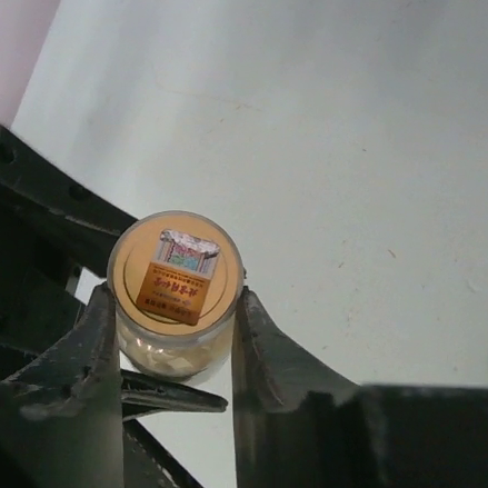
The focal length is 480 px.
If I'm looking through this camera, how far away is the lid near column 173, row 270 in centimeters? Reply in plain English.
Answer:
In this image, the depth of the lid near column 173, row 270 is roughly 13.8 cm.
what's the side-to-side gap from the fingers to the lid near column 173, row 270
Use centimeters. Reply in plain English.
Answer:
The off-center distance of the lid near column 173, row 270 from the gripper centerline is 0.3 cm left.
